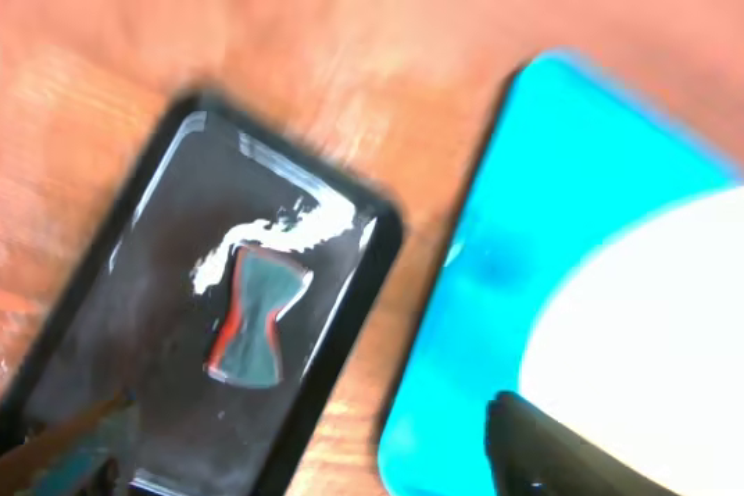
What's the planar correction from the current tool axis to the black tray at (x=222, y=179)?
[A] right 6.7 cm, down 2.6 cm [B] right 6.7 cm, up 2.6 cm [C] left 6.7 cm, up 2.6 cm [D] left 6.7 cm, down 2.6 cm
[D] left 6.7 cm, down 2.6 cm
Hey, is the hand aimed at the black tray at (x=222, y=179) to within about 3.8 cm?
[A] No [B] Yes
[A] No
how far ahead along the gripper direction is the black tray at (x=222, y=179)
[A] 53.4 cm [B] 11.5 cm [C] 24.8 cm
[C] 24.8 cm
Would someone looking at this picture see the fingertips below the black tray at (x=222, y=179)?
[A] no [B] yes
[B] yes
